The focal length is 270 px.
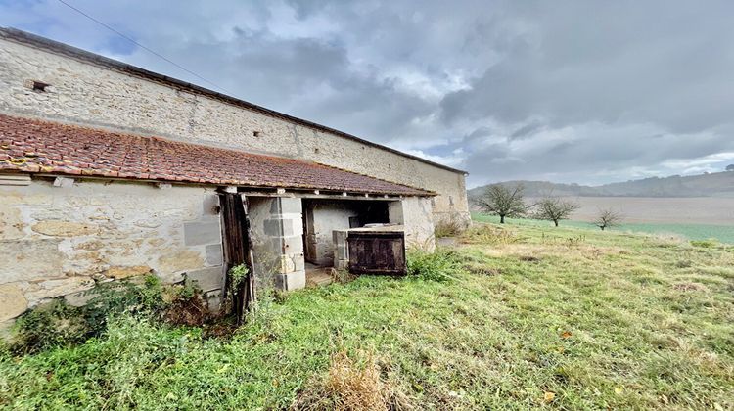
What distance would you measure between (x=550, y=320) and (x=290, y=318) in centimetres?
387

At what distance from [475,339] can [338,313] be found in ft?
6.50

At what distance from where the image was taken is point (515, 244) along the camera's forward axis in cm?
1135

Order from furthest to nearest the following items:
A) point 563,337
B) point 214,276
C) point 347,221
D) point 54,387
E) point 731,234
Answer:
point 731,234
point 347,221
point 214,276
point 563,337
point 54,387

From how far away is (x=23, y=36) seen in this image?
207 inches

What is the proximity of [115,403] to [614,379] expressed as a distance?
4.63 meters

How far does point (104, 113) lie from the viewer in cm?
615

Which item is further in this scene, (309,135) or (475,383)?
(309,135)

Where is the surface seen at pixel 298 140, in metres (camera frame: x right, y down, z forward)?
(-2.79, -2.66, 10.91)

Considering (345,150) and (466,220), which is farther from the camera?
(466,220)

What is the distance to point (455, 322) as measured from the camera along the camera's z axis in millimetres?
3855

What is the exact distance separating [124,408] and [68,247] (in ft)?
8.20

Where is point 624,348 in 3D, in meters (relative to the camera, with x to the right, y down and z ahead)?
(3.13, 1.74, 3.23)

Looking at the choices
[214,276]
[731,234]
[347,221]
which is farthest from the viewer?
[731,234]

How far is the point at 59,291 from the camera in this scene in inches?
131

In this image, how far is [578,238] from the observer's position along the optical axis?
1300 centimetres

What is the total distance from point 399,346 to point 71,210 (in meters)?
4.56

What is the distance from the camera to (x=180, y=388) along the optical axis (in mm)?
2510

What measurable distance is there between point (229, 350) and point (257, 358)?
0.44 metres

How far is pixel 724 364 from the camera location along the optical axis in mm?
2863

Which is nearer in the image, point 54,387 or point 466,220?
point 54,387

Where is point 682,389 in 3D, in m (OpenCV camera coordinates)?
(2.96, 1.73, 2.50)

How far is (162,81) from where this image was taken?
719 cm
